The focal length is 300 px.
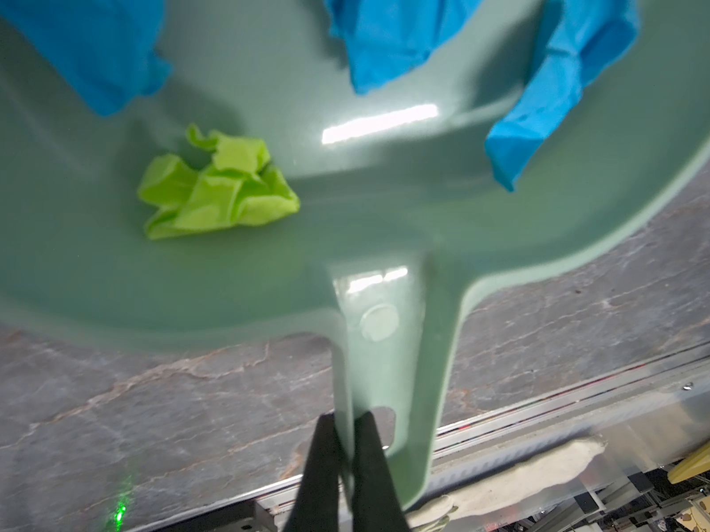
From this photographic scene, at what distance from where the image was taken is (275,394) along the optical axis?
13.1 centimetres

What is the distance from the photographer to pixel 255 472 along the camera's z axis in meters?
0.18

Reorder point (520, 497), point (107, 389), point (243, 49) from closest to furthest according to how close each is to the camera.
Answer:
1. point (243, 49)
2. point (107, 389)
3. point (520, 497)

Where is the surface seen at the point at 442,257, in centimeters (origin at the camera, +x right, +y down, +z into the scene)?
(1.9, -0.2, 6.7)

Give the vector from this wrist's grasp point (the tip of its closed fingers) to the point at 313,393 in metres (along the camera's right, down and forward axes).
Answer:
(-0.013, 0.006, 0.045)

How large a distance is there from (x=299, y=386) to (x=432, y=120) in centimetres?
11.1

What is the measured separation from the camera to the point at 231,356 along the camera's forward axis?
0.357 ft

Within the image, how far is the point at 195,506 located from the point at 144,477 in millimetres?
57

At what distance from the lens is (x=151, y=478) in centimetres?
14.8

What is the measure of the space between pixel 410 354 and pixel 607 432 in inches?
15.39

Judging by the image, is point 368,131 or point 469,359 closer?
point 368,131

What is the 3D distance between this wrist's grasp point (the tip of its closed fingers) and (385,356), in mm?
35

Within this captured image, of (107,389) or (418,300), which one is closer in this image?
(418,300)

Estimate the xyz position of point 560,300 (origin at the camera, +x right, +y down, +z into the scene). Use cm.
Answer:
(9.5, 1.5, 14.6)

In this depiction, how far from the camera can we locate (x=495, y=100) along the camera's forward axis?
0.239ft

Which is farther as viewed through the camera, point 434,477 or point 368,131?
point 434,477

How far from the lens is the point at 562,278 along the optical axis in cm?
13.5

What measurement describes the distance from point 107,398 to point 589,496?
2.626 feet

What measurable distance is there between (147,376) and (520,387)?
0.682 ft

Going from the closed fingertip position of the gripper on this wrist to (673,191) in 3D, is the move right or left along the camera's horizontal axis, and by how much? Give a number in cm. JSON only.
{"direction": "right", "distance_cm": 7.0}

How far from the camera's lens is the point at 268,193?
2.55 inches

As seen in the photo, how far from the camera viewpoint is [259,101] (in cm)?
6.1

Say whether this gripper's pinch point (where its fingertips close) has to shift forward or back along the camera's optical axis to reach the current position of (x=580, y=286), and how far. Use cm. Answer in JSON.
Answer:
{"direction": "forward", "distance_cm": 4.8}

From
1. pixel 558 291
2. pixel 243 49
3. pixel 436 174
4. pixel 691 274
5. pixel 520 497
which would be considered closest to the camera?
pixel 243 49

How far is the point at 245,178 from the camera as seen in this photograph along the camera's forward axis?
6.1 centimetres

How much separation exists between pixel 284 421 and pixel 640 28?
0.570 ft

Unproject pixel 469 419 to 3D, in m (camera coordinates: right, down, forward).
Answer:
(0.079, 0.100, 0.215)
